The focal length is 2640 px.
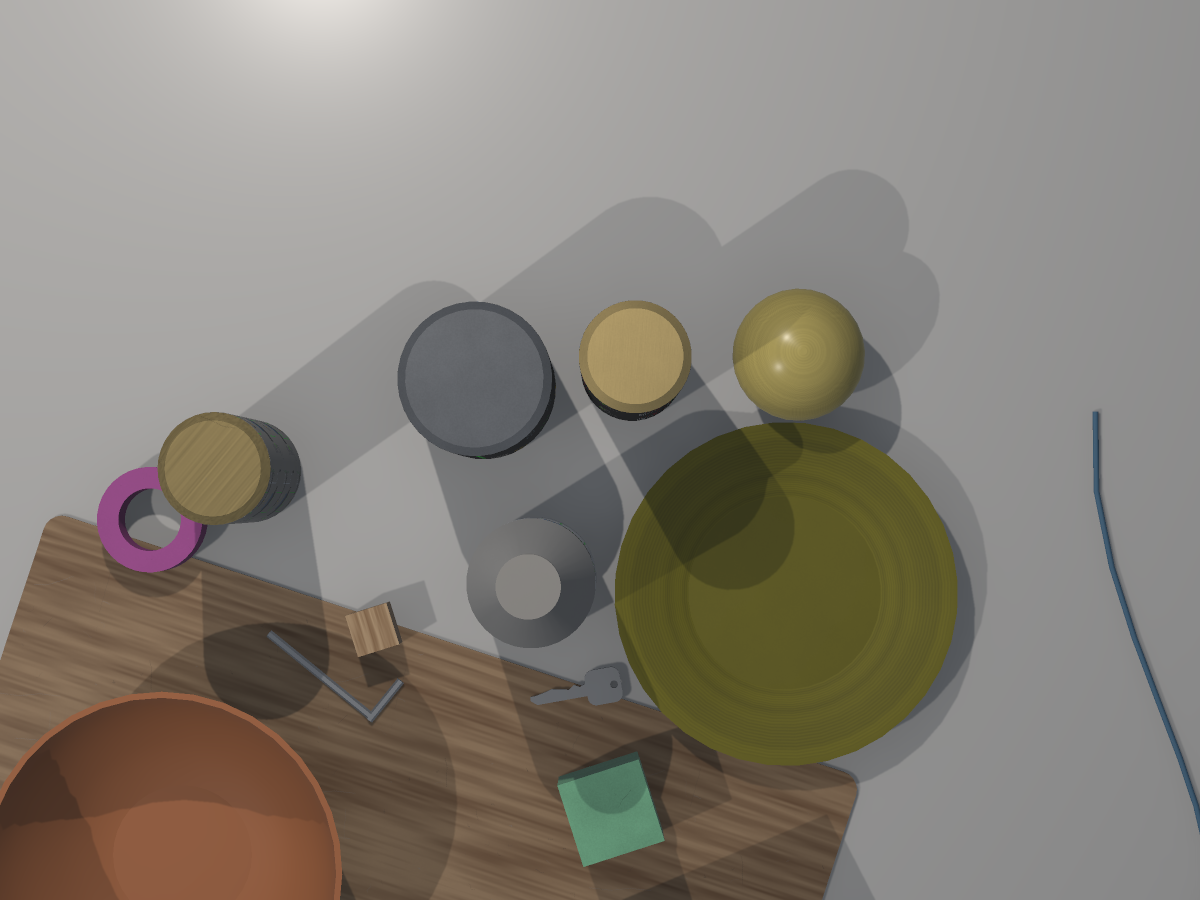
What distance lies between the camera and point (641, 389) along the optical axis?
123.4cm

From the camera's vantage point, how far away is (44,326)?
136.9 centimetres

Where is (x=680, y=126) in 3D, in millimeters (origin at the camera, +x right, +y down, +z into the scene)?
(42, -168, 1371)

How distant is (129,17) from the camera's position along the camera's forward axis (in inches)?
54.01

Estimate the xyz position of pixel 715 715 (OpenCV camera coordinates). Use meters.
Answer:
(0.059, 0.136, 1.350)

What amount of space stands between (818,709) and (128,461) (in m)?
0.38

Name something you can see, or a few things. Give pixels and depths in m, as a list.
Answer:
- can (228, 469): 1.234 m
- key (591, 689): 1.360 m

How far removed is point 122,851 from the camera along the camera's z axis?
1358mm

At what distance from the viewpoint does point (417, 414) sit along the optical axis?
1258mm

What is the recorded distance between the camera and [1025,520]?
136.7cm

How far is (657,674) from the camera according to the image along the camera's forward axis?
134.9cm

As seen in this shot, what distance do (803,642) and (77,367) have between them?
402 mm

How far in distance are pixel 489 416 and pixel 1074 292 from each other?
325mm

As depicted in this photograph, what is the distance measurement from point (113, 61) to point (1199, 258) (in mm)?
573

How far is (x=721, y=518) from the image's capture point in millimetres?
1360
